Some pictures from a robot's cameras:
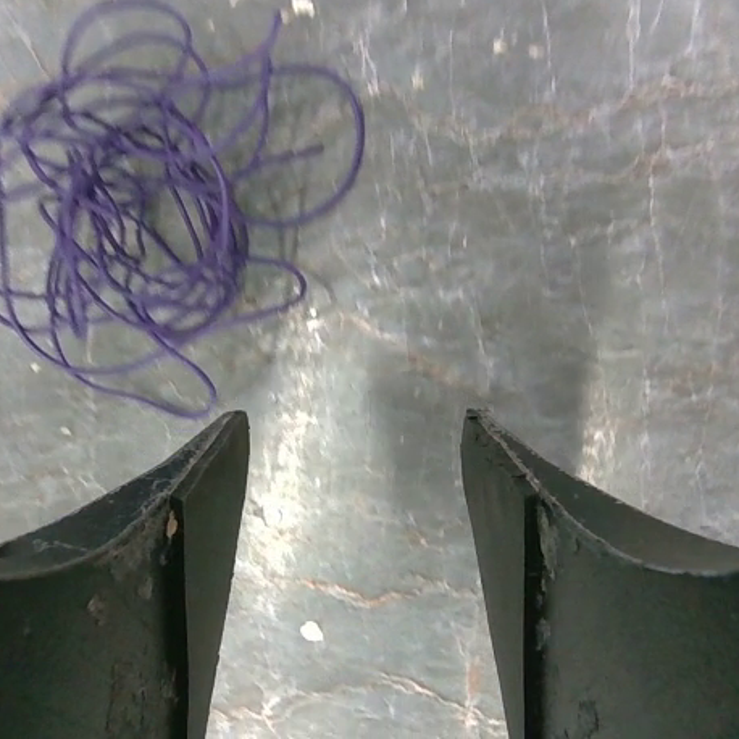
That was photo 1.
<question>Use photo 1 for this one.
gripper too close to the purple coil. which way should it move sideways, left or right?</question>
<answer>right</answer>
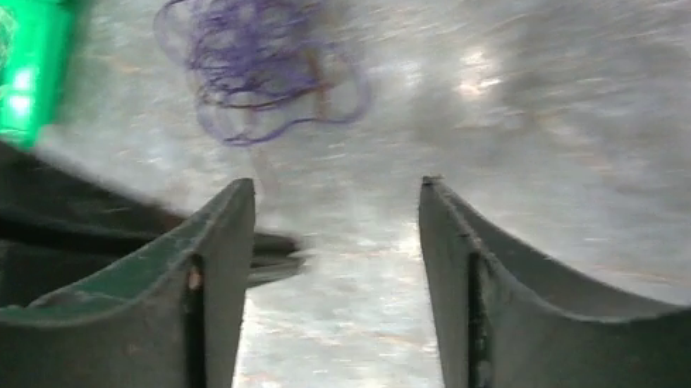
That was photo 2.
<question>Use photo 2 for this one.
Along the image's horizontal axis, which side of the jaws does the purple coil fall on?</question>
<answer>left</answer>
